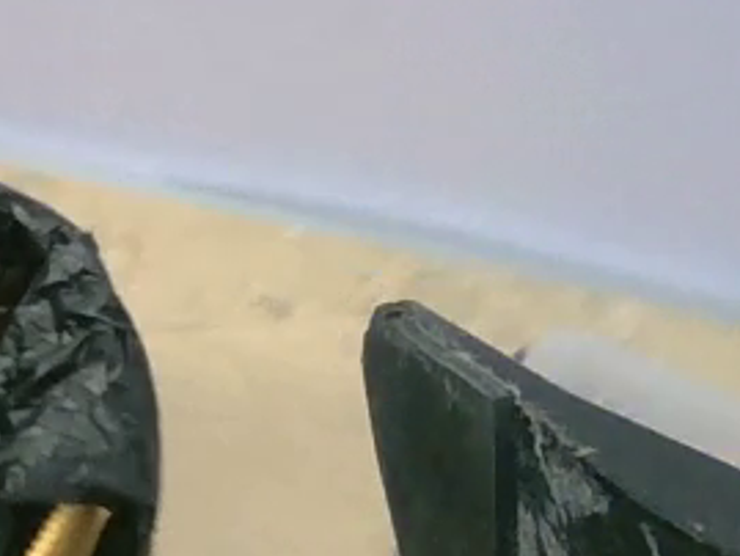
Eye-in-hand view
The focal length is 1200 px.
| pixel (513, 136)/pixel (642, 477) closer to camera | pixel (642, 477) |
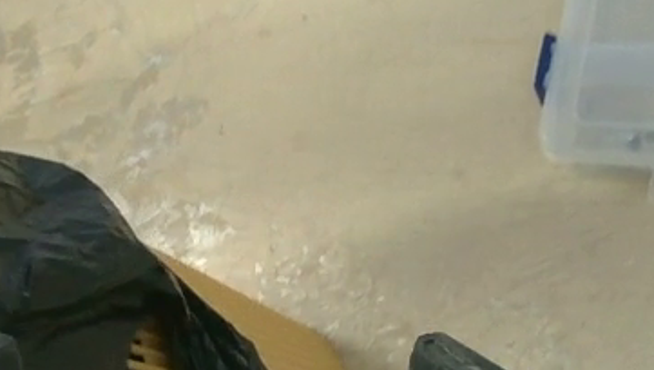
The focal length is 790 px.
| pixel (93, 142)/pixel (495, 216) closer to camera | pixel (495, 216) |
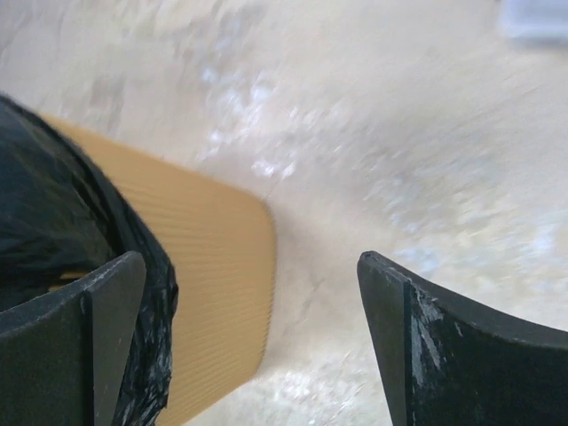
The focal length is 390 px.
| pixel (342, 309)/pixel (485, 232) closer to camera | pixel (485, 232) |
